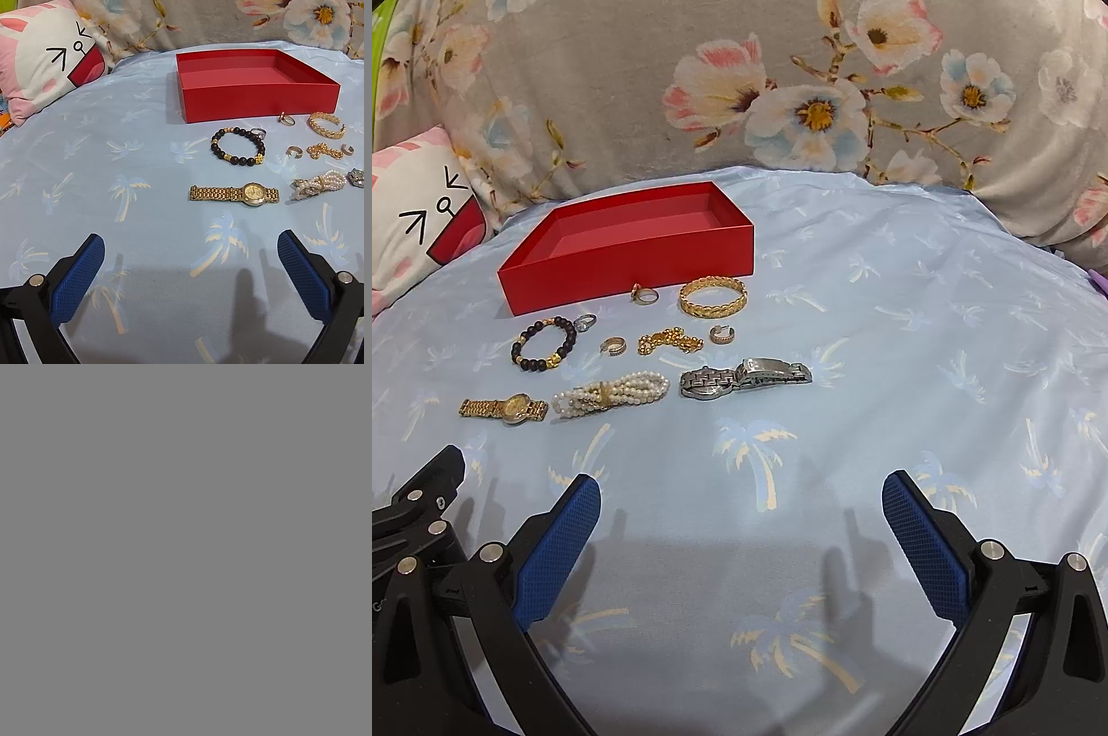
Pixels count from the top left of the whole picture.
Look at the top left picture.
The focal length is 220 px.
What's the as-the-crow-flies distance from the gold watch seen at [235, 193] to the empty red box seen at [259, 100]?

~0.151 metres

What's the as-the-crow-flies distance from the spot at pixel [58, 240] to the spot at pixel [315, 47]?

~0.751 metres

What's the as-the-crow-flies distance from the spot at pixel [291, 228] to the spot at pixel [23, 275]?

~0.228 metres

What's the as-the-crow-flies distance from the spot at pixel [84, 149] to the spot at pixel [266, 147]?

~0.226 metres

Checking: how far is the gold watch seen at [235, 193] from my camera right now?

~0.179 metres

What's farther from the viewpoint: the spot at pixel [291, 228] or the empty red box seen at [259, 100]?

the empty red box seen at [259, 100]

